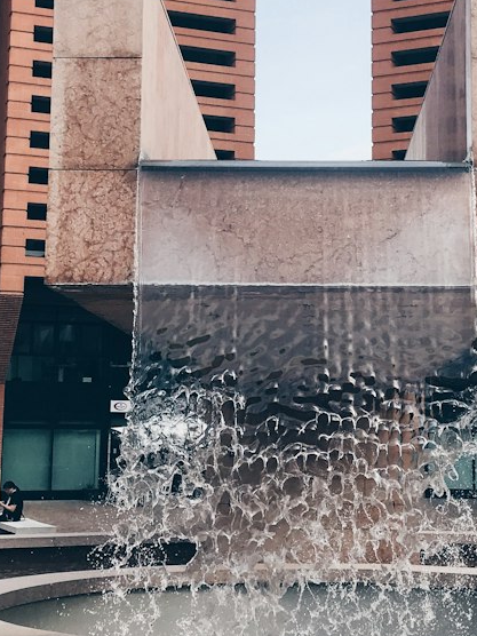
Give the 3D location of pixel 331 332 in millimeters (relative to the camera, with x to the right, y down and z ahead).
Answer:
(767, 114, 9303)

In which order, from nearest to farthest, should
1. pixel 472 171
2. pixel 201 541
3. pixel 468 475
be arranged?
pixel 472 171
pixel 201 541
pixel 468 475

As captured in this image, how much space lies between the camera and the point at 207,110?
42.6 meters

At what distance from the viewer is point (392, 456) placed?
11.4 meters

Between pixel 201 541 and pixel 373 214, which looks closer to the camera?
pixel 373 214

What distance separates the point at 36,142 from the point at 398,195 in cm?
3117

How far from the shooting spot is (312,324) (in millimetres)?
9308

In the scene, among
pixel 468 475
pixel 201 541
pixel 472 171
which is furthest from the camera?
pixel 468 475

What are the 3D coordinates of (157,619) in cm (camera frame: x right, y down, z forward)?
(-85, 320, 1232)

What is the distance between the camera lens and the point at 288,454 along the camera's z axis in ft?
35.3

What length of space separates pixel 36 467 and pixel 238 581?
29.5 metres

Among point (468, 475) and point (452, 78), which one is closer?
point (452, 78)

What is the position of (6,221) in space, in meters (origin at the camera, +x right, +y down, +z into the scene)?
(-7.69, -3.24, 38.00)

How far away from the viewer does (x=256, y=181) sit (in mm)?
9380

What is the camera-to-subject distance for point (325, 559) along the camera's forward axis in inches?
435

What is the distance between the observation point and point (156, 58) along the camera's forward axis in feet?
32.0

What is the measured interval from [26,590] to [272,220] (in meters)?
5.91

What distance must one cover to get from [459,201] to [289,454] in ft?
9.94

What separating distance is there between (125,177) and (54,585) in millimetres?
5949

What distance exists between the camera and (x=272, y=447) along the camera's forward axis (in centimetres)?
1070

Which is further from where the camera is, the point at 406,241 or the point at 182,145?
the point at 182,145

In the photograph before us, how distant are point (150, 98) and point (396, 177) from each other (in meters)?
2.18

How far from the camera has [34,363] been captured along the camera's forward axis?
4083 cm
